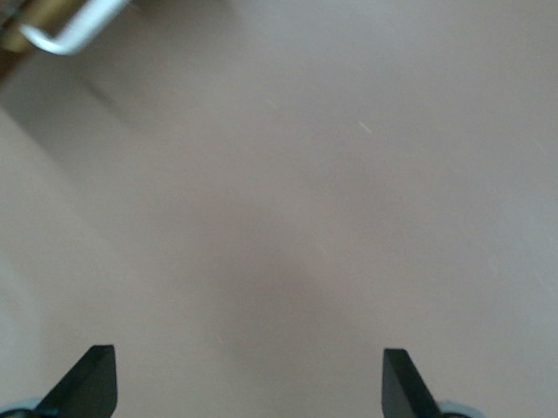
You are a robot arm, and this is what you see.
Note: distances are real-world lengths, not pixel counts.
Straight-line distance, point 207,405 to point 310,71? 43.2 cm.
Distance of point 530,129 relative to point 248,264? 34.7 cm.
I need to know which of point 530,129 and point 216,389 is farther from the camera. Point 216,389.
How far from the camera would you say point 248,264 is? 54.0 cm.
Camera distance of point 310,71? 48.4 cm.
Estimate how far from the lens point 451,19 is. 46.1 cm.
From this vantage point, how far off is point 128,209? 53.5 cm.
